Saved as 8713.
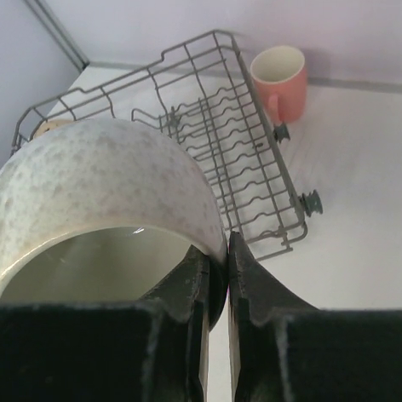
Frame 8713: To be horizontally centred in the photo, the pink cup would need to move left.
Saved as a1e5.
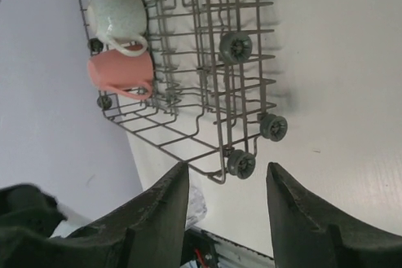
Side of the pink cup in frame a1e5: left.
